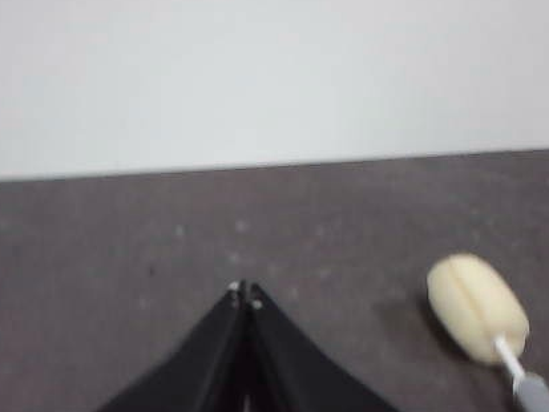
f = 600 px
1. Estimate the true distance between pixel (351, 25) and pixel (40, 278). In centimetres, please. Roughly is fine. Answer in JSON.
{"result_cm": 47}
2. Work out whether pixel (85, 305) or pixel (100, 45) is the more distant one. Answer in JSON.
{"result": "pixel (100, 45)"}
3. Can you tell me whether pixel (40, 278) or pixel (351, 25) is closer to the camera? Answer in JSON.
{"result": "pixel (40, 278)"}
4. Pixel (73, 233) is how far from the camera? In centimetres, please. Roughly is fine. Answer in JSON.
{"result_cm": 60}
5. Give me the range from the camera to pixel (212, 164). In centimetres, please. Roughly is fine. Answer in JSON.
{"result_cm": 78}
